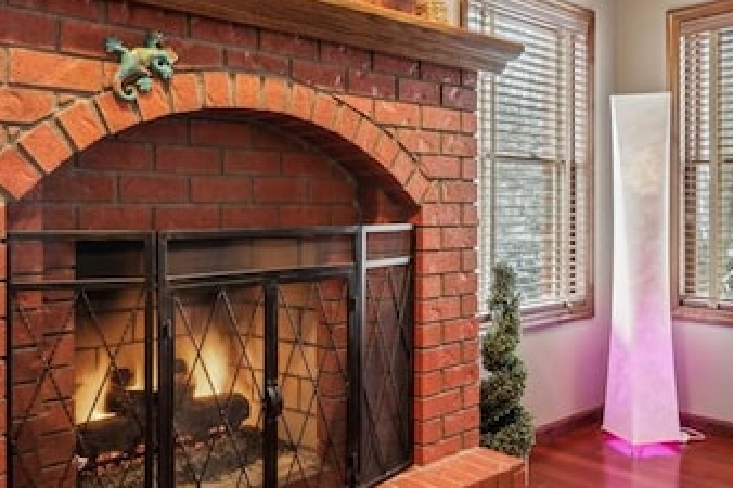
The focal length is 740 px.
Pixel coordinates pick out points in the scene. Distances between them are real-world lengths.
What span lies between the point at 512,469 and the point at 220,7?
1.78 metres

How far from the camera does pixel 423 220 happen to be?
2.54m

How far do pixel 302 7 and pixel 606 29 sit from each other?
95.8 inches

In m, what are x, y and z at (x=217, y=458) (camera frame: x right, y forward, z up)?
(-0.41, 2.10, -0.59)

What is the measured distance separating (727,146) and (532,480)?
6.17 ft

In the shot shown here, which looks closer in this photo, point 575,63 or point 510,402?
point 510,402

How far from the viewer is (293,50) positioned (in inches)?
83.9

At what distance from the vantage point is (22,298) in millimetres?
1725

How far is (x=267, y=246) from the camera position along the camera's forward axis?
2.13 meters

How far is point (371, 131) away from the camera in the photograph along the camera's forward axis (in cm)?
234

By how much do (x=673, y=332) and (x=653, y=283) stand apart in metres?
0.46

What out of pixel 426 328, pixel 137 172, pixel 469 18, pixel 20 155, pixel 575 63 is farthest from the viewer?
pixel 575 63

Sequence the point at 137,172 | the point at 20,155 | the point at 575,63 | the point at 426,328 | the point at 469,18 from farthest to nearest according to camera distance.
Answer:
the point at 575,63, the point at 469,18, the point at 426,328, the point at 137,172, the point at 20,155

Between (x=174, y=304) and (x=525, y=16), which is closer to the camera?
(x=174, y=304)

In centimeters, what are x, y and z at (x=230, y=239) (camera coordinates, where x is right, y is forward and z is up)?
(-37, 203, 1)

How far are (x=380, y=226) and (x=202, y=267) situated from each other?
661 millimetres

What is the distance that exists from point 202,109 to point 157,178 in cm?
28

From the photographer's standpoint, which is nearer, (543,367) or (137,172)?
(137,172)

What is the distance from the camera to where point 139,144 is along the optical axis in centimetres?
206

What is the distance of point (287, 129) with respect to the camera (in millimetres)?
2344

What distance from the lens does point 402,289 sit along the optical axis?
2.55 metres

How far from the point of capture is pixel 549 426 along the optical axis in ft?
11.8

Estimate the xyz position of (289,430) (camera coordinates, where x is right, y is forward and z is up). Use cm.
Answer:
(-23, 225, -55)
